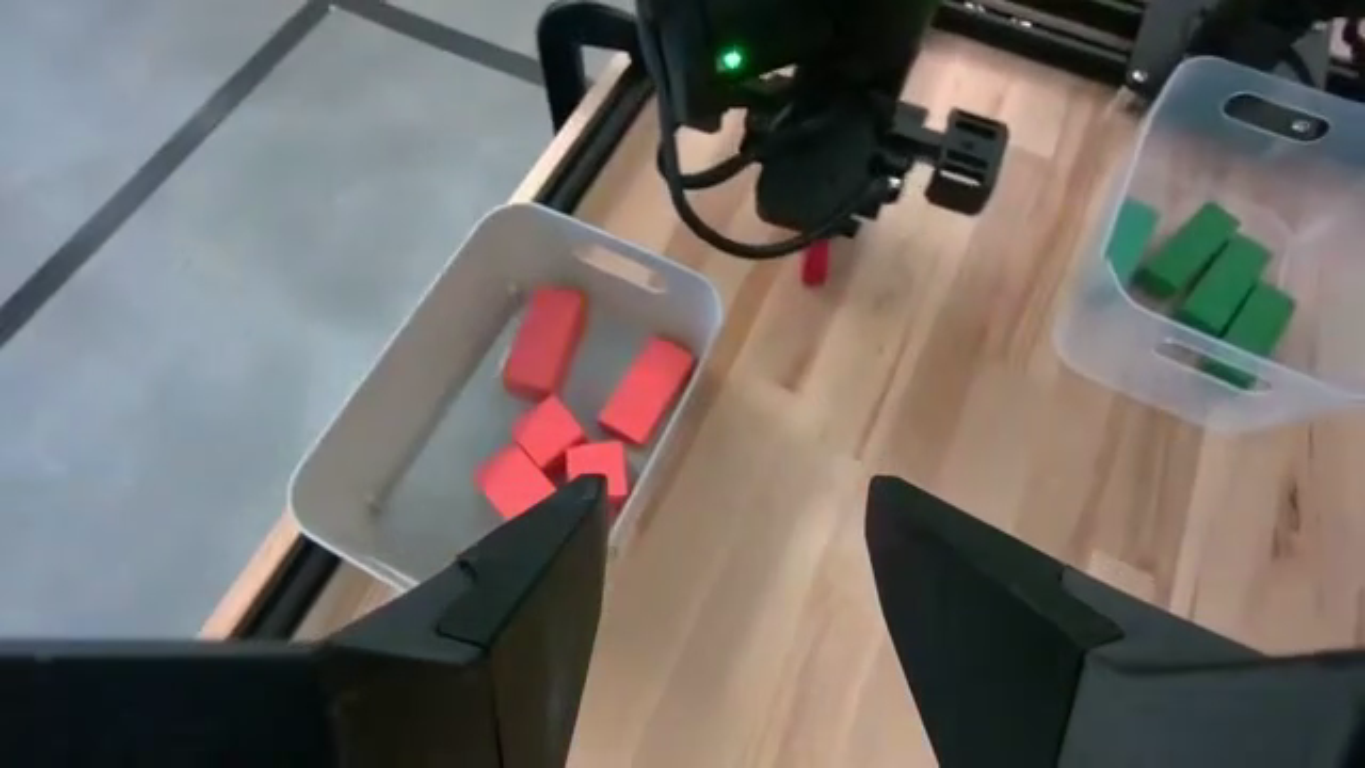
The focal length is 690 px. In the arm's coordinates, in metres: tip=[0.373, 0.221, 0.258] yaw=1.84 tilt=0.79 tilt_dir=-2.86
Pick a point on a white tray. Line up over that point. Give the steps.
White tray: pixel (395, 436)
Going straight down, the gripper lands at: (718, 653)
Gap right in the picture ≈ -0.169 m
Gap up in the picture ≈ 0.105 m
Picture right, in the arm's axes = (cos(yaw), sin(yaw)) = (cos(1.84), sin(1.84)) = (-0.266, 0.964)
Picture up, in the arm's axes = (-sin(yaw), cos(yaw)) = (-0.964, -0.266)
Move = gap right · picture right + gap up · picture up = -0.169 · (-0.266, 0.964) + 0.105 · (-0.964, -0.266) = (-0.056, -0.191) m
Target = tip + move = (0.373, 0.221) + (-0.056, -0.191) = (0.317, 0.030) m
Length of the move = √((-0.056)² + (-0.191)²) = 0.199 m
Lined up before the move (within 0.02 m)? 0.199 ≥ 0.02, so no
